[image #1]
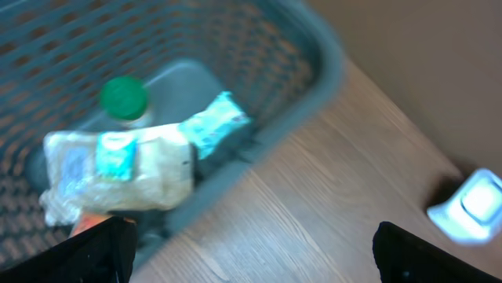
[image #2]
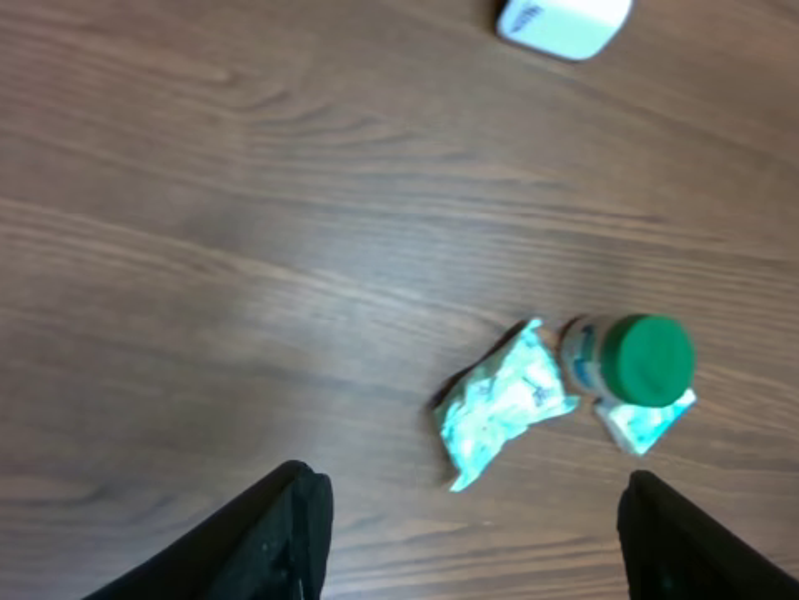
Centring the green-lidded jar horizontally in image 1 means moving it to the right.
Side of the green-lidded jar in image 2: right.
